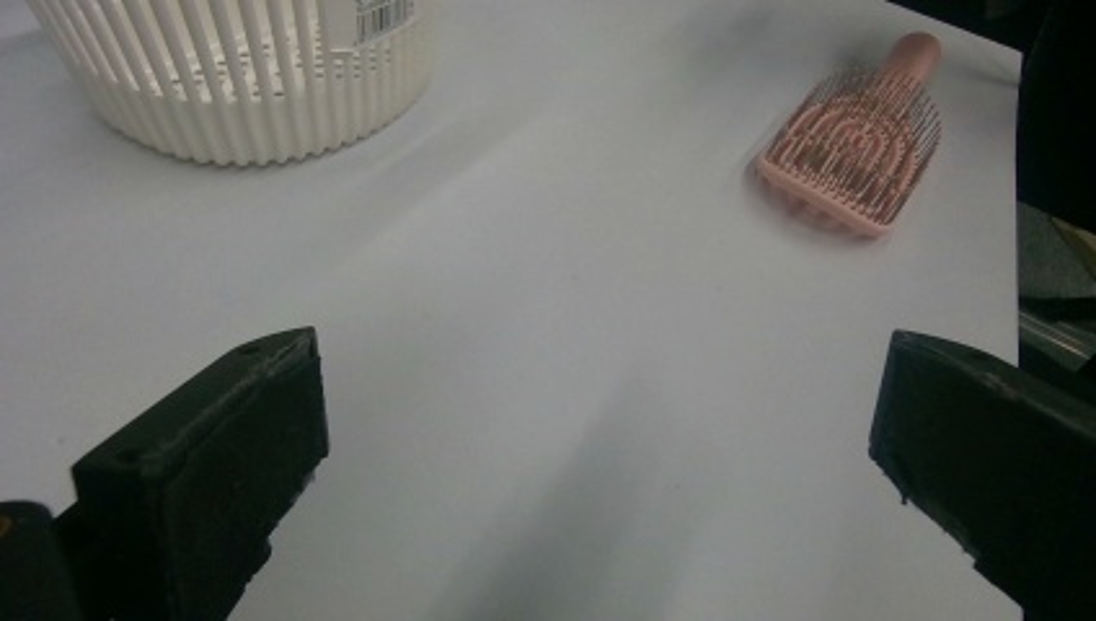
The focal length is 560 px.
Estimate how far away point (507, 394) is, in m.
0.183
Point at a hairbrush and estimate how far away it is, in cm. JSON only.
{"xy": [843, 161], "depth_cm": 28.4}
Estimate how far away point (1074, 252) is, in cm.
142.0
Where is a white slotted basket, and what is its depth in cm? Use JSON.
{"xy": [215, 76], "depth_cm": 19.0}
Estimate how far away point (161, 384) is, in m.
0.166
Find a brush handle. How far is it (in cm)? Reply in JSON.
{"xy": [916, 53], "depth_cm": 36.5}
